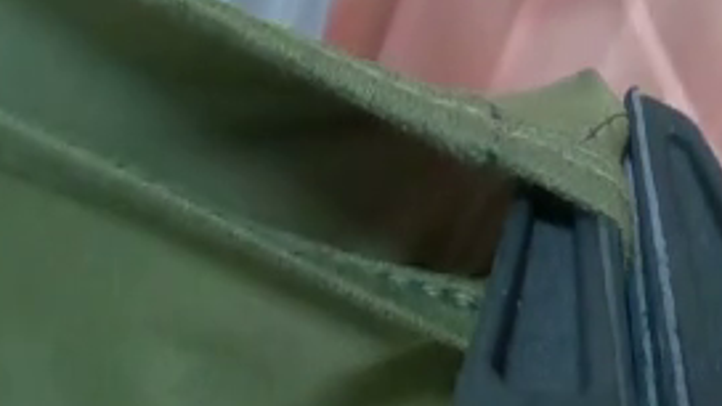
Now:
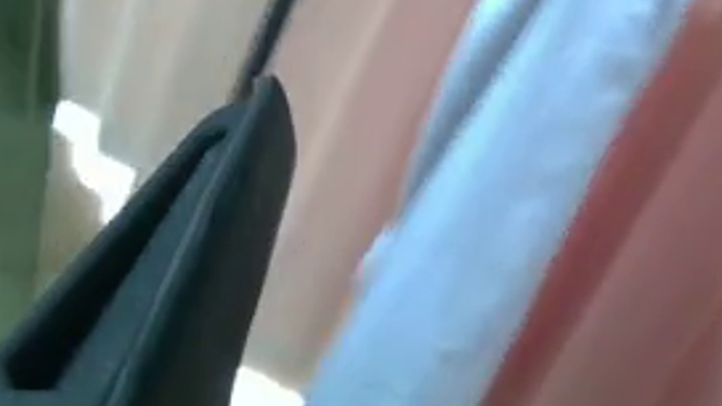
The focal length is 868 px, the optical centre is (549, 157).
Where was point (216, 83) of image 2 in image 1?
out of view
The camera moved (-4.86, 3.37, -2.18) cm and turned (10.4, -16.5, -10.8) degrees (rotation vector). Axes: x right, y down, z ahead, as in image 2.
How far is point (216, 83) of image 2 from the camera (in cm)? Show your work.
Match in image 1: out of view, so can't triangulate
Depth ≈ 119.1 cm
